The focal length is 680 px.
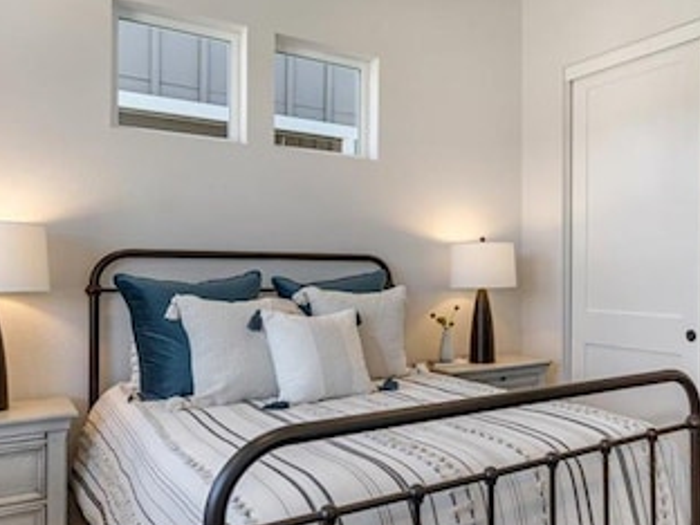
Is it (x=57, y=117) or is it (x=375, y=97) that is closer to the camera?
(x=57, y=117)

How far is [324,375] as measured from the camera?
2558 millimetres

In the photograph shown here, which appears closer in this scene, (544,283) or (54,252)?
(54,252)

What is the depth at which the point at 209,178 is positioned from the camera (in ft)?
11.0

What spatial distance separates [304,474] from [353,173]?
2.31m

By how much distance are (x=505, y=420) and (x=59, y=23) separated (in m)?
2.43

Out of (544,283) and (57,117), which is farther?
(544,283)

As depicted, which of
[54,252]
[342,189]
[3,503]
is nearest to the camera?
[3,503]

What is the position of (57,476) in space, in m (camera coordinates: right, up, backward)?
(-0.98, -0.75, -2.62)

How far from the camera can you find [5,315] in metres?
2.98

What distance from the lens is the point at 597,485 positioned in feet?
5.72

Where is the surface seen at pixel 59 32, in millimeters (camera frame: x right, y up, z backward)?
(-1132, 931, -3104)

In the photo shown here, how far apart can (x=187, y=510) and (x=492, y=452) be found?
721mm

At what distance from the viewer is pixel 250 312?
2729 mm

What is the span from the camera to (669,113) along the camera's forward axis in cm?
318

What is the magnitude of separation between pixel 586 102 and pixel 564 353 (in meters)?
1.47

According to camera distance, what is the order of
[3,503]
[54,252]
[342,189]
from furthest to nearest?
[342,189] > [54,252] > [3,503]

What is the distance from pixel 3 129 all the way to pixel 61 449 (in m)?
1.27

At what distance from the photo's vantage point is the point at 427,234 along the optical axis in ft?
12.6

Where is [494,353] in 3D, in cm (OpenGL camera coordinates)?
(85, -53, -385)

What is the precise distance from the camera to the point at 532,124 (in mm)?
4110

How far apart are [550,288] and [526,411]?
1.98 meters

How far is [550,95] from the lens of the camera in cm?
397
